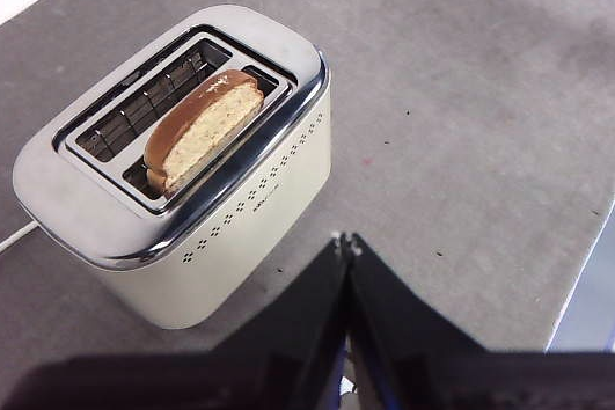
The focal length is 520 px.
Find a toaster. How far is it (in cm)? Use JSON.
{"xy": [174, 254], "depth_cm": 37.6}
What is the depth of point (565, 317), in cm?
54.7
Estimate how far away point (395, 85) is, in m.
0.682
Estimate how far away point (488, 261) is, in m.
0.550
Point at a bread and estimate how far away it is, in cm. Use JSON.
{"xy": [226, 101], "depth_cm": 38.8}
